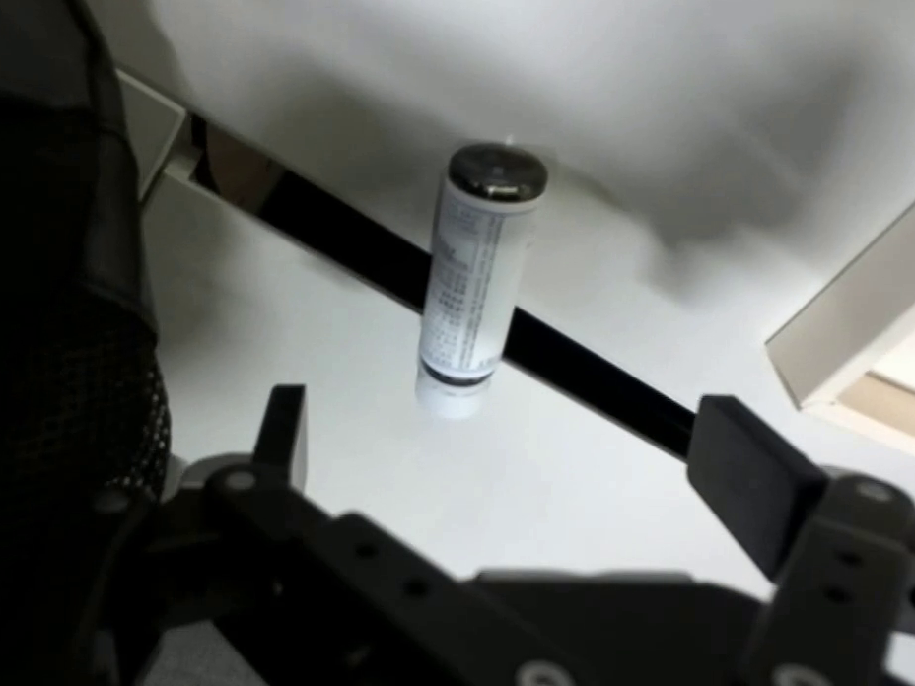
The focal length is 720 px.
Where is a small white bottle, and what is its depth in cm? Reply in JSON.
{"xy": [497, 174], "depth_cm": 17.2}
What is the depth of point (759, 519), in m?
0.133
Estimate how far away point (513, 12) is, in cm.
16.0
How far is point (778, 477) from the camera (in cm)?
12.8
